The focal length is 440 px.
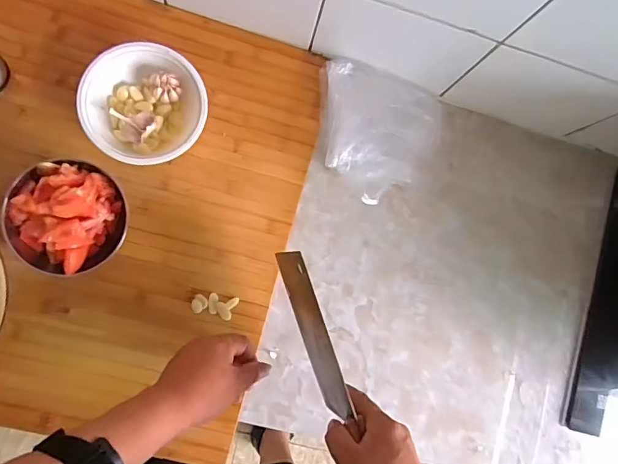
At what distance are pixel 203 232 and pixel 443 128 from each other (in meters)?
0.368

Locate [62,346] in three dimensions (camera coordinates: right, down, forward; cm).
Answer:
(-32.0, 14.9, 57.3)

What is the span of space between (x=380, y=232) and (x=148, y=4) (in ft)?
1.442

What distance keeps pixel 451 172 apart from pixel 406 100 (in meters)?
0.125

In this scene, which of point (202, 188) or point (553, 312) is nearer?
point (202, 188)

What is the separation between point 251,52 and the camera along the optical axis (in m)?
0.611

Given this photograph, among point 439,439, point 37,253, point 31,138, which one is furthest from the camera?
point 439,439

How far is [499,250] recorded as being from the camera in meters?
0.661

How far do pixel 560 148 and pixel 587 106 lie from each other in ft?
0.423

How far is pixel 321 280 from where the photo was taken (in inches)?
24.15

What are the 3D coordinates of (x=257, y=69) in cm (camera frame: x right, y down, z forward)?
(-7.2, -22.5, 61.2)

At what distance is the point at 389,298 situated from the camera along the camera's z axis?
629 mm

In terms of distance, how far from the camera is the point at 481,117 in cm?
65.6

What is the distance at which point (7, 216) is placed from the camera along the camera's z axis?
0.497 meters

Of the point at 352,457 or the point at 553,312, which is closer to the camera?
the point at 352,457

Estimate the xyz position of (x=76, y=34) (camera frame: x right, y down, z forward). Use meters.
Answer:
(-0.306, -0.259, 0.581)

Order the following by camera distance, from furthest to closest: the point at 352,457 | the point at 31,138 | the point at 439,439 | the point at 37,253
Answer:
the point at 439,439
the point at 31,138
the point at 37,253
the point at 352,457

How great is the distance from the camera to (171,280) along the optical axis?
567 mm

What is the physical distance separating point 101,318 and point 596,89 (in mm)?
820

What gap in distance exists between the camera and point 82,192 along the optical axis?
48.5 centimetres

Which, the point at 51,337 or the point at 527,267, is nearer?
the point at 51,337

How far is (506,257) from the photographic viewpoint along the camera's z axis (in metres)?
0.663

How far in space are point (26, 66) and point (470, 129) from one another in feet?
2.008
